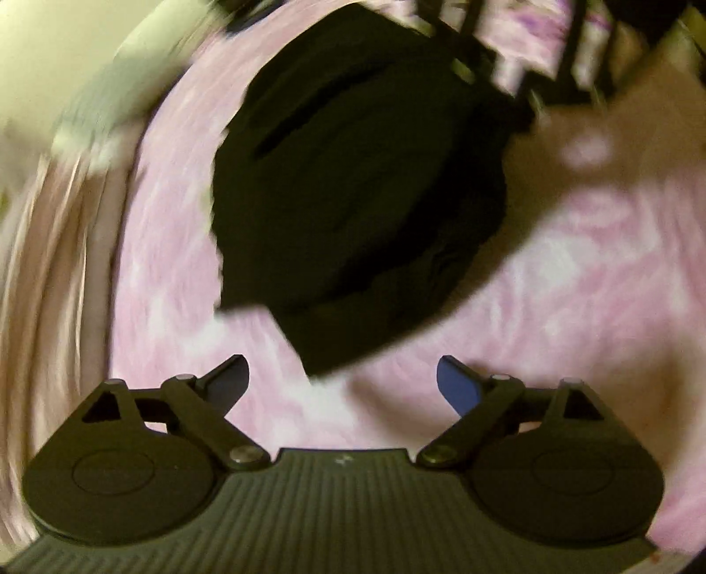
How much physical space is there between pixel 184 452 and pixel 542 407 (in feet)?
0.297

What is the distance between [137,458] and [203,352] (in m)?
0.231

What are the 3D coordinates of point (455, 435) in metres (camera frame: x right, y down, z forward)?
(0.025, 0.033, 0.067)

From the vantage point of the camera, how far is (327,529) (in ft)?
0.135

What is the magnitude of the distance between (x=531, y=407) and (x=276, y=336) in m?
0.178

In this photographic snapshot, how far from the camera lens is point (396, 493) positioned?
0.050 m

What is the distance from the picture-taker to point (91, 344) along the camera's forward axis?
38.2cm

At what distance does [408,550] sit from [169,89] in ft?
3.365

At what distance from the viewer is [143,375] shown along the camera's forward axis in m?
0.319

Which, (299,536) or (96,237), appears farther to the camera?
(96,237)

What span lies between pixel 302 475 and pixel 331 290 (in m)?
0.155

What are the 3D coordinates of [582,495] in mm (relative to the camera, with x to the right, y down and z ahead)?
(42, 37, 39)

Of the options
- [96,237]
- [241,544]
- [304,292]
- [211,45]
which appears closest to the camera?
[241,544]

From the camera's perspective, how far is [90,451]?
4.8 cm

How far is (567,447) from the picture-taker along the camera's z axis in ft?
0.174

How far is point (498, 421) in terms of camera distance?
0.233ft

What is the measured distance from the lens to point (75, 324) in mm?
371

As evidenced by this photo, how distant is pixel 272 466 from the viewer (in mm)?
60

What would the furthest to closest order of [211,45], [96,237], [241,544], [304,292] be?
[211,45] → [96,237] → [304,292] → [241,544]

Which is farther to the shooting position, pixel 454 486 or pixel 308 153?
pixel 308 153

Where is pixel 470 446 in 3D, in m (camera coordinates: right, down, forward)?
(0.027, 0.034, 0.063)

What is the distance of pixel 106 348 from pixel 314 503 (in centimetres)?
51.0
